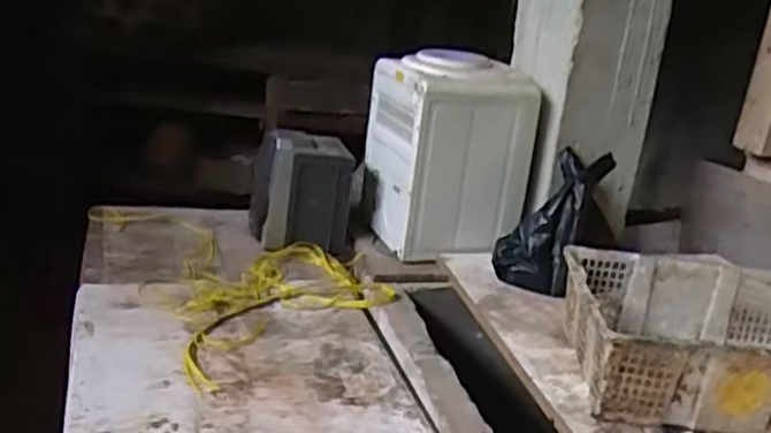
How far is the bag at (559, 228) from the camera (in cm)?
166.4
